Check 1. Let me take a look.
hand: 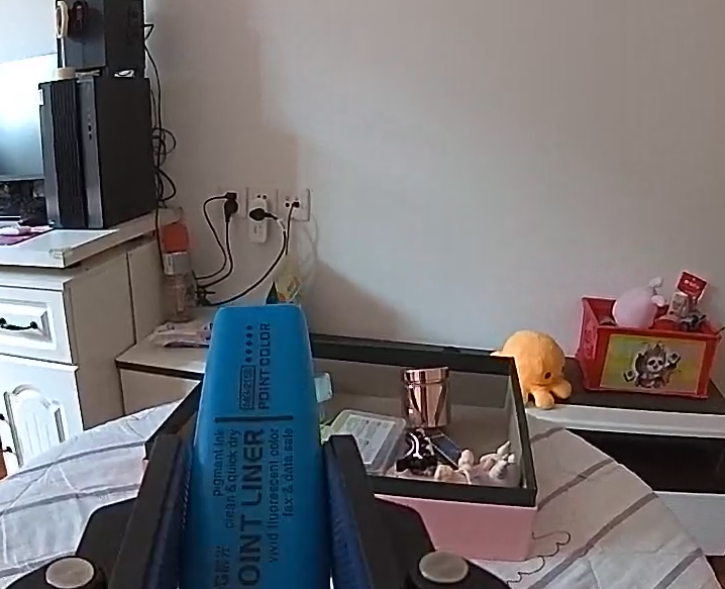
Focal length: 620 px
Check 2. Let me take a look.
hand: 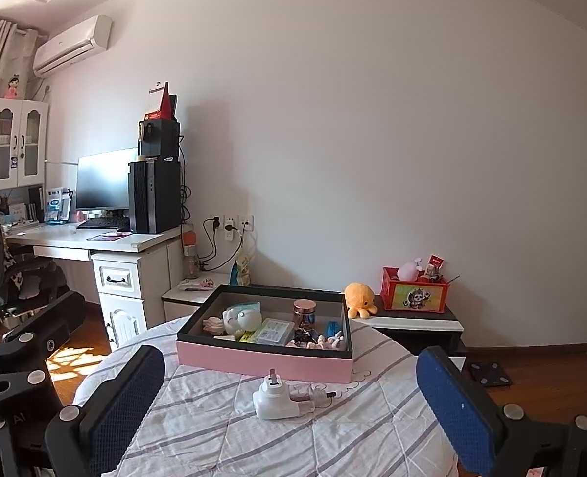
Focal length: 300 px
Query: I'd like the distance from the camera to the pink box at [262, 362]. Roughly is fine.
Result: Depth: 0.4 m.
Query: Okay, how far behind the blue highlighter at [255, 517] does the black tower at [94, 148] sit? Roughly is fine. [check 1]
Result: Roughly 1.2 m.
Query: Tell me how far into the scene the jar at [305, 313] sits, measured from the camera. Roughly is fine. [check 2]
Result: Depth: 0.6 m.
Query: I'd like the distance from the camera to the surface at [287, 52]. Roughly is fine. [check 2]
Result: Roughly 1.5 m from the viewpoint.
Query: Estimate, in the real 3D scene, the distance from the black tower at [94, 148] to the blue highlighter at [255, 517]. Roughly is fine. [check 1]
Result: About 1.4 m apart.
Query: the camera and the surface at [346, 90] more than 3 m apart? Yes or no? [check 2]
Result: no
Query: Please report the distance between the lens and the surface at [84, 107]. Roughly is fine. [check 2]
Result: It's about 1.7 m away.
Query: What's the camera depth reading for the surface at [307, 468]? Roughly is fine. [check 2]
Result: The depth is 0.3 m.
